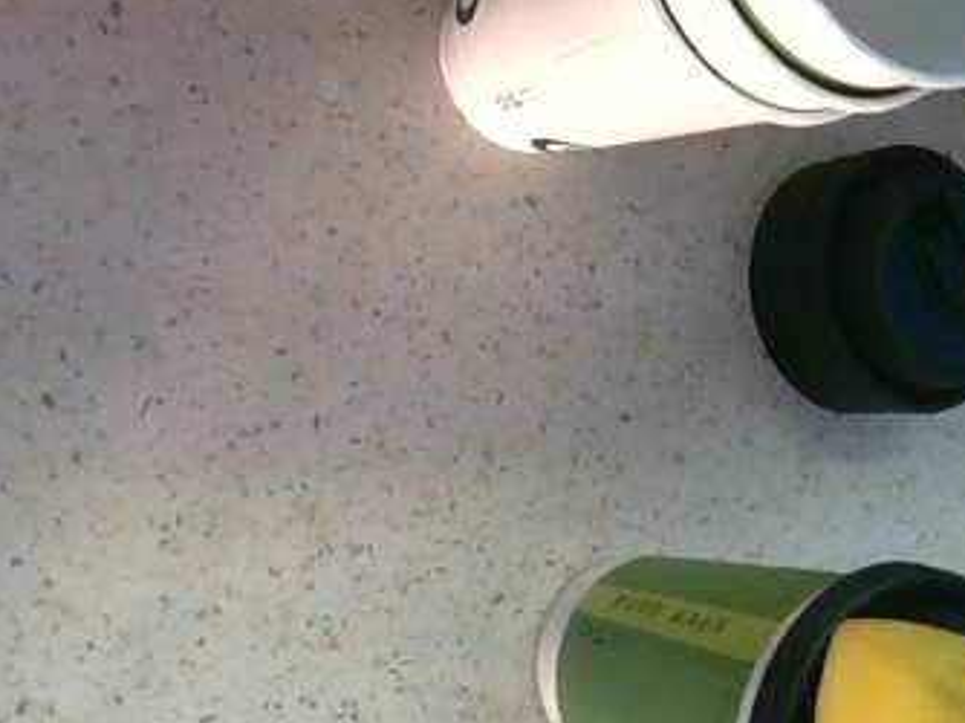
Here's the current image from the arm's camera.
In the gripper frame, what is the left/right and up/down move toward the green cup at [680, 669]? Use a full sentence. To line the gripper up with the green cup at [680, 669] in its own frame, it should move 2.9 inches to the right and 5.3 inches down.
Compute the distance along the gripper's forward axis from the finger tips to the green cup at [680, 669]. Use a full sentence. Along the tool axis, the green cup at [680, 669] sits beyond the tool tip by 5.0 inches.
